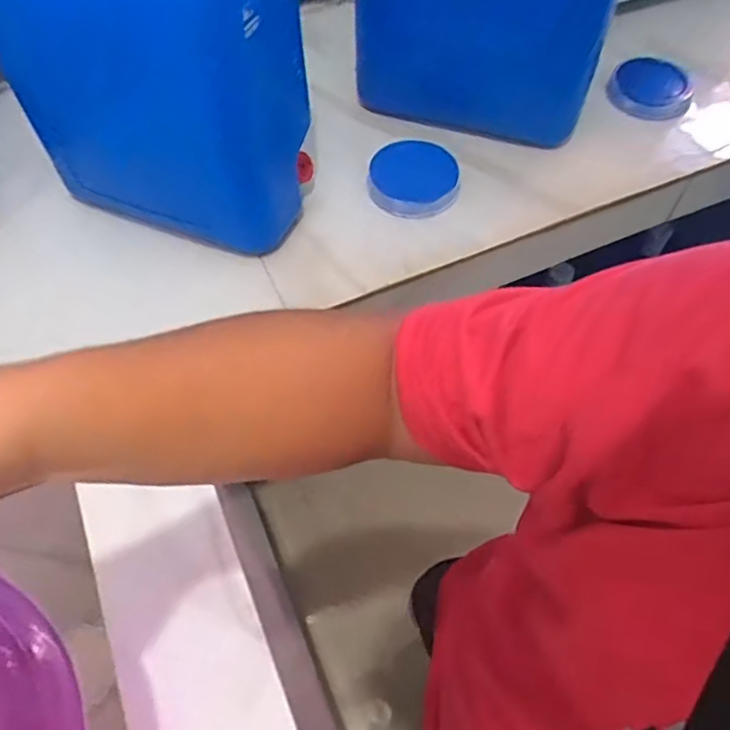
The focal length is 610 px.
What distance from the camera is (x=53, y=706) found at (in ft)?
1.130

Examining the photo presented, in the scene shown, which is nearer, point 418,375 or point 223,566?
point 418,375

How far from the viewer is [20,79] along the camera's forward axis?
2.107 ft

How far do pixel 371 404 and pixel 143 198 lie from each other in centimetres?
53.6

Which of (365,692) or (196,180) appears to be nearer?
(196,180)

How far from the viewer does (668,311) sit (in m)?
0.249

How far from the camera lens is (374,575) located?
1.352 m

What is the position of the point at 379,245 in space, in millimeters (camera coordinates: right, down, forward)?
(20, -161, 830)

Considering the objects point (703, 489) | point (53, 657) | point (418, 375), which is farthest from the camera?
point (53, 657)

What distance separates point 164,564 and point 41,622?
0.227 metres

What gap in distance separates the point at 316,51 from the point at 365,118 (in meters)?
0.227

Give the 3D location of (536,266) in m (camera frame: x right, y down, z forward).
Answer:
(0.243, -0.140, 0.869)

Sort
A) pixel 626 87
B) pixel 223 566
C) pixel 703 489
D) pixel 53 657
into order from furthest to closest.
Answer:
pixel 626 87 > pixel 223 566 > pixel 53 657 > pixel 703 489

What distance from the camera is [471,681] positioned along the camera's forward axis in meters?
0.431

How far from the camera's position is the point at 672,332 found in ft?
0.789

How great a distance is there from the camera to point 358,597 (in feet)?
4.439

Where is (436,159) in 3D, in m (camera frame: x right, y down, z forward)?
(0.098, -0.281, 0.841)

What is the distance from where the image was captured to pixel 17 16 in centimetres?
58.1

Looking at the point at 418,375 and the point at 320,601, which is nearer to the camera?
the point at 418,375

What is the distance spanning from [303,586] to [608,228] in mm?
951

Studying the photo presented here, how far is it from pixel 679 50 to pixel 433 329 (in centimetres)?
110.0

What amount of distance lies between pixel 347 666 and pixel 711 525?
127.0 centimetres

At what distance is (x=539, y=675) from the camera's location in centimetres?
34.7
